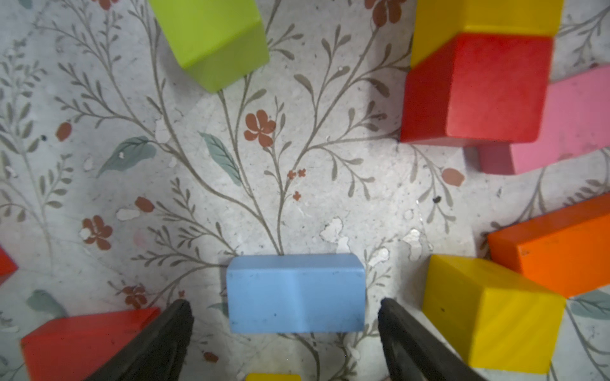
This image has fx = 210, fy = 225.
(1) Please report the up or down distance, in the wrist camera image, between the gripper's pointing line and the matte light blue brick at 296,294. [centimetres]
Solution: up: 0.5
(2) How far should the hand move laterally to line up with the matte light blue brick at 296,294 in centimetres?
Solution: right: 0.3
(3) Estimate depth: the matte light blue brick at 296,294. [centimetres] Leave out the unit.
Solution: 9.6
